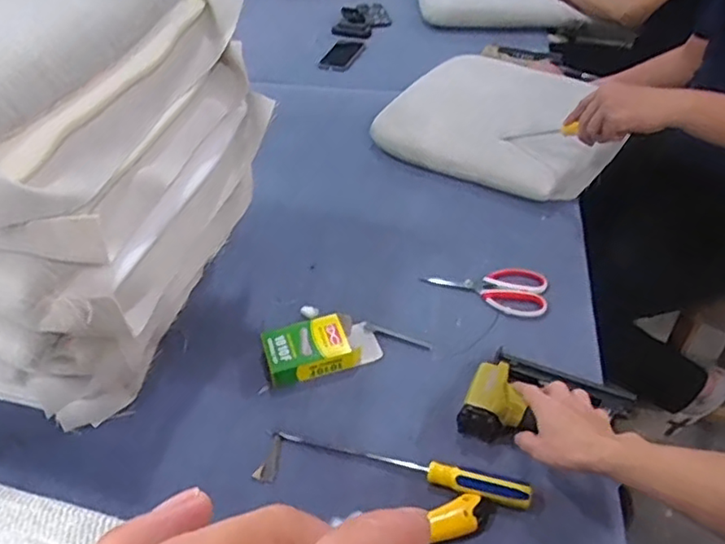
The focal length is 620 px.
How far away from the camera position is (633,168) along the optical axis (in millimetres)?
1036

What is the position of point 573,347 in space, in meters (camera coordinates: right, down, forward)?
(0.289, 0.103, 0.857)

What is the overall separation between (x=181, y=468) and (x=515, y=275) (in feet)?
1.818

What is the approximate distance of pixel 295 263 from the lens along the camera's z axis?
3.305 feet

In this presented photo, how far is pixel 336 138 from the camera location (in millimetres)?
1264

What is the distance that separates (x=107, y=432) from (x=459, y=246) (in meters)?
0.596

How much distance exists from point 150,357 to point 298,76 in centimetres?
105.3

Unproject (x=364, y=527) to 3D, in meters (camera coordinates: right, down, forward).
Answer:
(0.000, 0.054, 0.132)

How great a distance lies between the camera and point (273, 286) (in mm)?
978

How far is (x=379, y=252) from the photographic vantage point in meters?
1.023

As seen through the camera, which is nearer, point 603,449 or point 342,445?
point 603,449

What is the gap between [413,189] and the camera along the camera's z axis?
3.926 feet

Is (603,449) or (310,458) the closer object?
(603,449)

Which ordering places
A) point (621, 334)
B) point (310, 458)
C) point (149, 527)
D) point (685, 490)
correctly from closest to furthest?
point (149, 527), point (685, 490), point (310, 458), point (621, 334)

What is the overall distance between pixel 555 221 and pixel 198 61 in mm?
635

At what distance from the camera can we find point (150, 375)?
0.839m

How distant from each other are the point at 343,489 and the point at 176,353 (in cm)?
32.0

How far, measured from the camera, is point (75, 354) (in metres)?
0.598

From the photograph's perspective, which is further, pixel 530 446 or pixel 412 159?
pixel 412 159

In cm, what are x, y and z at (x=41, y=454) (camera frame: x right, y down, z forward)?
(-39.2, 22.2, 74.8)

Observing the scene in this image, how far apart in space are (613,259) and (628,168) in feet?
0.974

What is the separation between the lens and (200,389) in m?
0.822

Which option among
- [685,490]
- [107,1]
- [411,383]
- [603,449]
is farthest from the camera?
[411,383]
